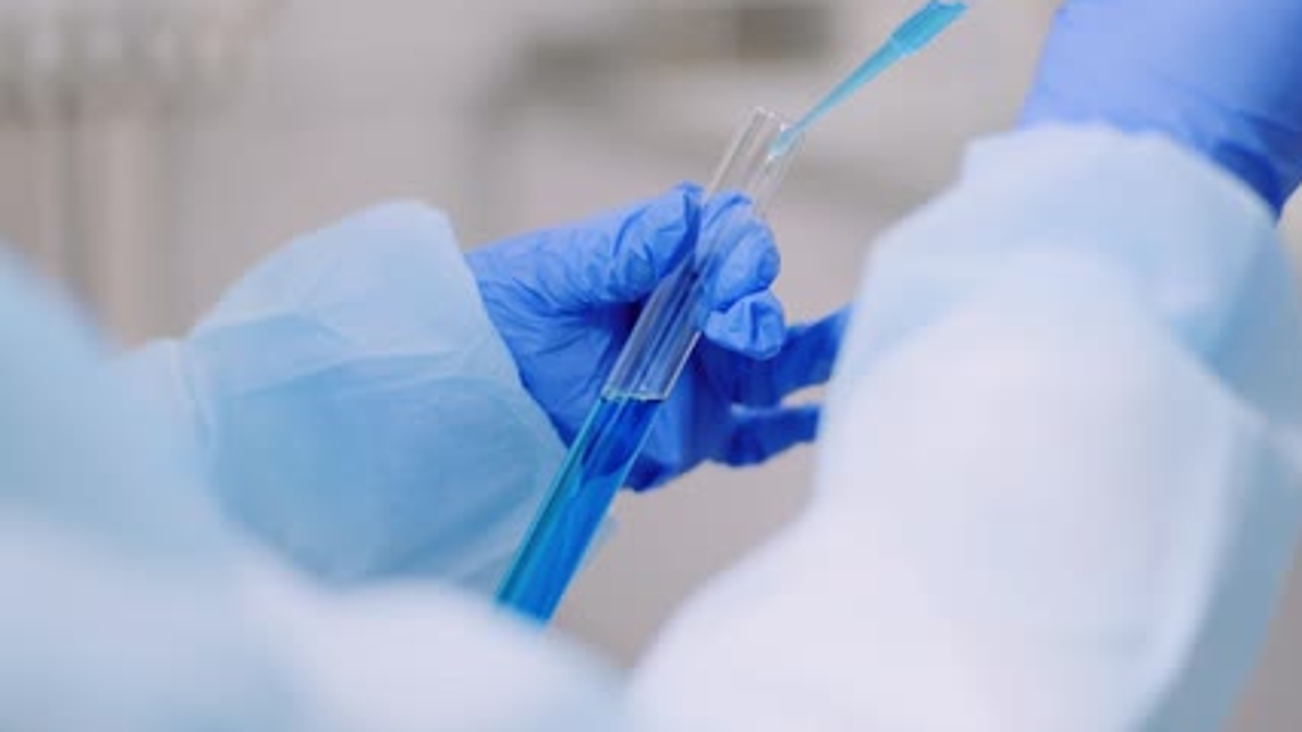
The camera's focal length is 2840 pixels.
Operator: What gripper opening do I need for the blue nitrile glove at (602, 306)? A rough figure will do.
Robot: 11 centimetres
